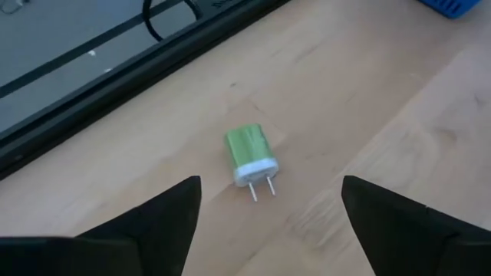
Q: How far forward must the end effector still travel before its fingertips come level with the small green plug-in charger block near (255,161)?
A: 48 millimetres
